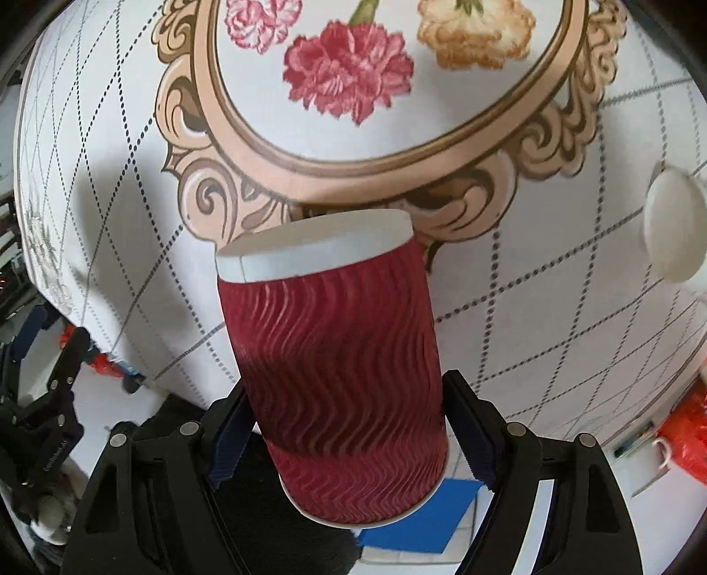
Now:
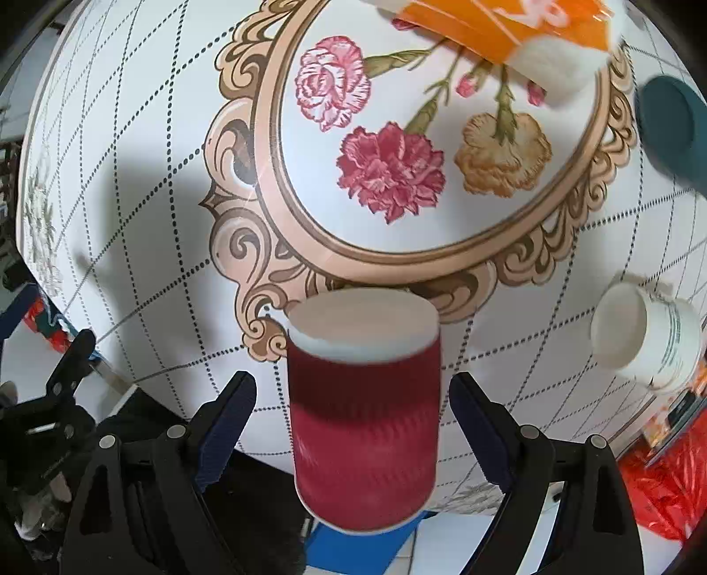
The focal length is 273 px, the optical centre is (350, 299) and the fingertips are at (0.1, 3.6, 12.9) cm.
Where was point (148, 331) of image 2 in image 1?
[150, 322]
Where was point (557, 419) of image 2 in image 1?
[618, 360]
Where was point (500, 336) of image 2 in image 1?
[540, 252]
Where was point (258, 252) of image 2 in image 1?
[225, 200]
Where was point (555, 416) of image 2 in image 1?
[616, 356]
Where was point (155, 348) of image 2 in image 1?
[161, 338]
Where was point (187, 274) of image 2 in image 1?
[167, 247]
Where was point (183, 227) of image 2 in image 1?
[152, 200]
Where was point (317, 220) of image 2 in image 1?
[276, 144]
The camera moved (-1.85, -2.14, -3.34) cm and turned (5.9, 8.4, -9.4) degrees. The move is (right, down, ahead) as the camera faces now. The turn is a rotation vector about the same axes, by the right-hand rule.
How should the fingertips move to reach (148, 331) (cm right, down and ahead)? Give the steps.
Same point in image 1: (150, 322)
Lens distortion: significant, but it mostly cancels in the depth
Without the rotation = (150, 322) rotated by (-5.9, -8.4, 9.4) degrees = (75, 314)
Parallax in x = 75 - 148 = -73 px
Pixels from centre = 75 - 350 = -275 px
Depth = (focal length * move right - pixels from centre * move ahead) / parallax = (273 * (-1.85) - (-275) * (-3.34)) / (-73) = (-505.05 - 918.5) / (-73) = -1423.55 / (-73) = 19.5 cm
Right of the camera ≈ -18.2 cm
Down from the camera ≈ 2.9 cm
Offset = (right, down, depth) - fingertips = (-18.2, 2.9, 19.5) - (0.1, 3.6, 12.9) = (-18.3, -0.7, 6.6) cm
Between the fingers? no
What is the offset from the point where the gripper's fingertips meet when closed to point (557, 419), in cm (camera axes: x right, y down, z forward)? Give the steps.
Same point in image 1: (618, 360)
Lens distortion: too large to triangulate
Estimated depth ≈ 20.5 cm
Right of the camera ≈ 21.8 cm
Down from the camera ≈ 12.6 cm
Offset = (right, down, depth) - fingertips = (21.8, 12.6, 20.5) - (0.1, 3.6, 12.9) = (21.7, 9.0, 7.6) cm
Between the fingers? no
